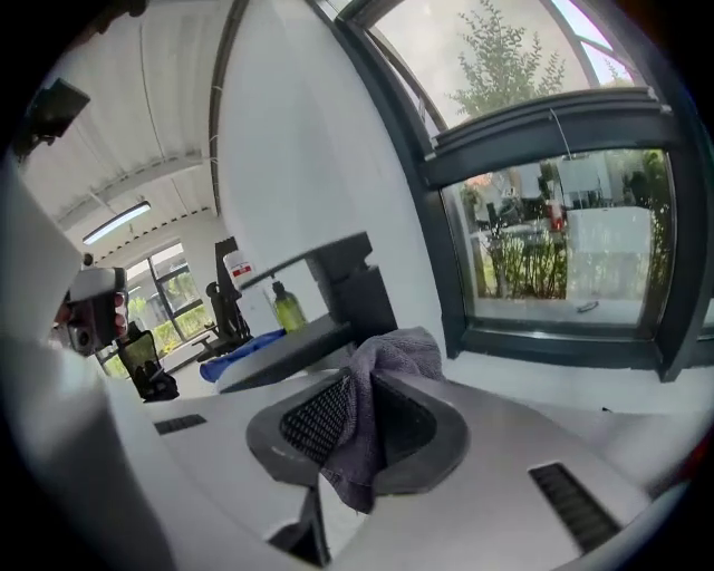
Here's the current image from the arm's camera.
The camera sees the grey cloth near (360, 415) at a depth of 95 millimeters.
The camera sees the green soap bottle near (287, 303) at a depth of 372 millimeters.
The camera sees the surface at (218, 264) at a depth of 1975 millimeters.
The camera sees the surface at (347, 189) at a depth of 292 millimeters.
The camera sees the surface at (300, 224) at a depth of 477 millimeters.
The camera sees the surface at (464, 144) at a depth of 297 millimeters.
